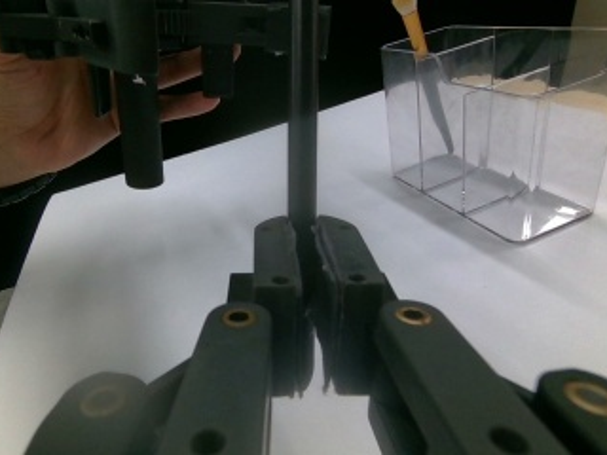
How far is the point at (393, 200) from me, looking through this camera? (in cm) 30.9
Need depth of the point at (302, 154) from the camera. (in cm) 9.1
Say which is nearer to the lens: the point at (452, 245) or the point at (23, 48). point at (23, 48)
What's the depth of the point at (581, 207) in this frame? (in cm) 24.6
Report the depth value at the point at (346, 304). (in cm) 6.8
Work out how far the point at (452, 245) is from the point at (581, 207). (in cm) 7.2
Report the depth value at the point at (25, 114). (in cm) 20.8
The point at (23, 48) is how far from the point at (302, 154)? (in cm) 12.4
